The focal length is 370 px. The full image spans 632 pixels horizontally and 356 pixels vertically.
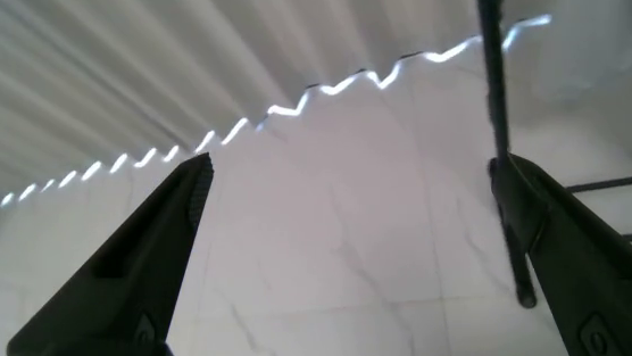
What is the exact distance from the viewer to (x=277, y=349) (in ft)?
3.532

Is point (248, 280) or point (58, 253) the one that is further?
point (58, 253)

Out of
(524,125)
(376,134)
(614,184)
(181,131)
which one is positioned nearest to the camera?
(614,184)

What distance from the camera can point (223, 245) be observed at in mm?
1366

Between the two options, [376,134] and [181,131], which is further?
[181,131]

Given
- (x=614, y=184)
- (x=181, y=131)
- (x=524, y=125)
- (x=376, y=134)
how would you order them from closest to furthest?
(x=614, y=184) < (x=524, y=125) < (x=376, y=134) < (x=181, y=131)

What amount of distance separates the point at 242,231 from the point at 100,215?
853 millimetres

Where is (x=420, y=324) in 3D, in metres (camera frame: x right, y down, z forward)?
(0.272, 0.384, 0.954)

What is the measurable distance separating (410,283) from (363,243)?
0.624 ft

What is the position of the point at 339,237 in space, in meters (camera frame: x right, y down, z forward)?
(0.076, 0.191, 1.183)

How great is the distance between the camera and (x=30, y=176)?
78.02 inches

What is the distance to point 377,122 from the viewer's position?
4.398 ft

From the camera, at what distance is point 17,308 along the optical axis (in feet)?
5.571

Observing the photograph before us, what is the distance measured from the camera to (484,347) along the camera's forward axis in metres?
0.866

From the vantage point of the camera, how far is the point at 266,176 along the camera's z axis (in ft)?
4.732

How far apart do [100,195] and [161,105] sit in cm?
67.5

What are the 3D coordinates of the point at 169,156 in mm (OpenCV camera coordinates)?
(-687, -101, 1739)

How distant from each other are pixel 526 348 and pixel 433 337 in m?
0.209

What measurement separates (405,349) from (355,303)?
184mm

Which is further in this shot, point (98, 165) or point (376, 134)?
point (98, 165)

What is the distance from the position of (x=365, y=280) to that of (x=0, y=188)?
7.108 ft

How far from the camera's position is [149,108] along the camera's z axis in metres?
1.492

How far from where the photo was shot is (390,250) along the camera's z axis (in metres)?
1.089
